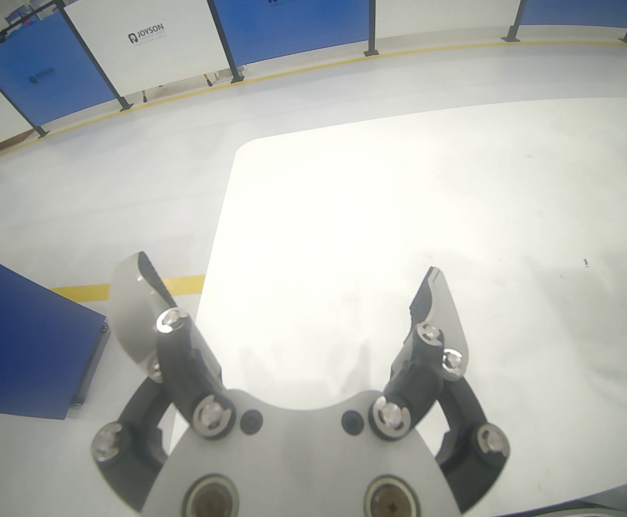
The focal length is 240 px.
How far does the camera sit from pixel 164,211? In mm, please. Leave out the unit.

1484

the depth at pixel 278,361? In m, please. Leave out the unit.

0.26

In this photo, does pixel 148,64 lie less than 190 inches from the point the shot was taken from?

yep

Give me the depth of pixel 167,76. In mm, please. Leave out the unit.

2665

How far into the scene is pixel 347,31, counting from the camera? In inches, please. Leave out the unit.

91

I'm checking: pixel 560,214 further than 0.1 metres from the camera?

yep

